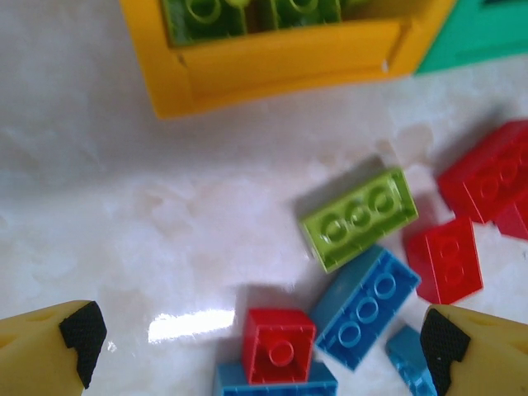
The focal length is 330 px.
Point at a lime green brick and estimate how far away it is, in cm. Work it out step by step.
Location: (359, 219)
Opposite edges: (346, 192), (375, 242)
Apparent span = √((375 − 346)² + (242 − 192)²) = 58 px
Actual span ≈ 3.3 cm
Distance = focal length × actual span / apparent span = 330 × 3.3 / 58 = 18.8 cm
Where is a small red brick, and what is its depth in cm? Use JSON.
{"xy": [279, 346], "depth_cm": 16.6}
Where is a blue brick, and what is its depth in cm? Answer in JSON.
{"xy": [367, 305], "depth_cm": 17.8}
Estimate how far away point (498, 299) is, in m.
0.226
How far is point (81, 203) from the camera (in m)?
0.152
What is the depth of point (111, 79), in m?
0.148
